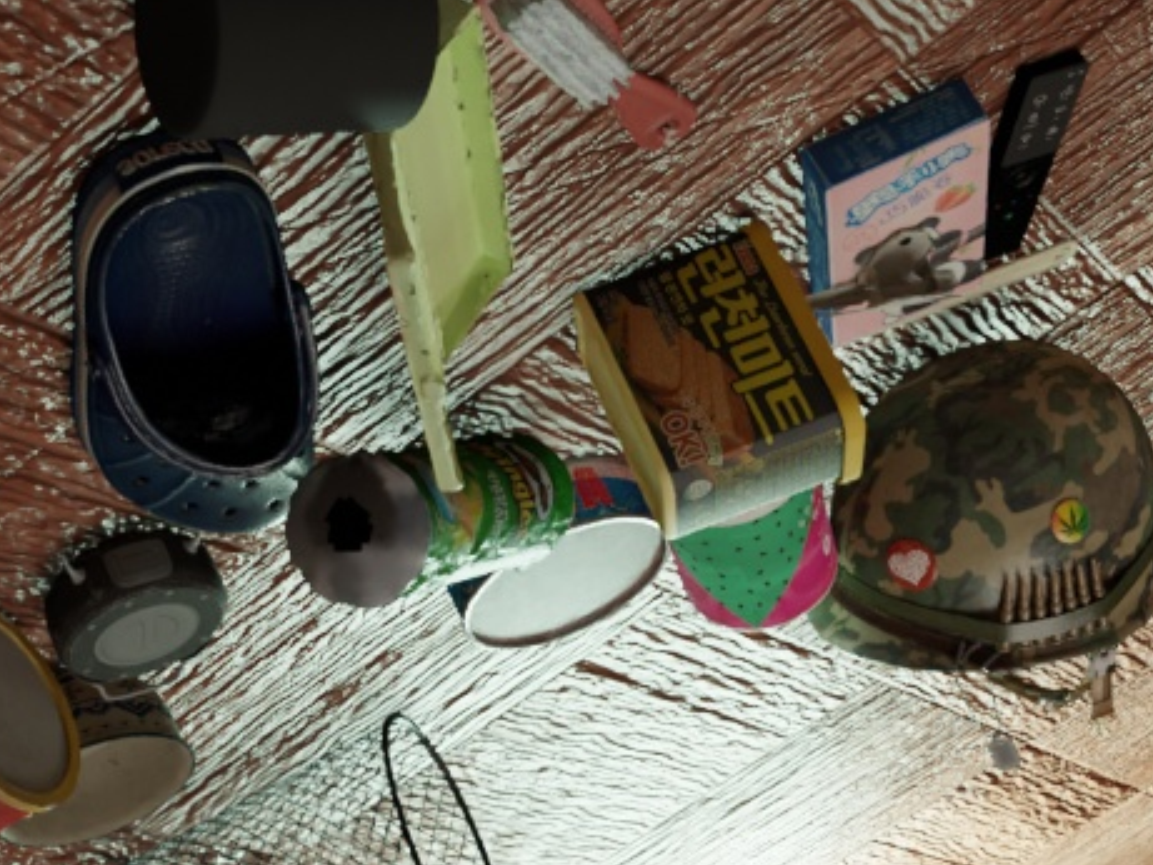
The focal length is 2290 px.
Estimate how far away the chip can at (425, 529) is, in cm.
110.7
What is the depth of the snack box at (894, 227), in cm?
115.9
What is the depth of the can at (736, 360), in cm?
112.4
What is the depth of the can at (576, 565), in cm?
130.4
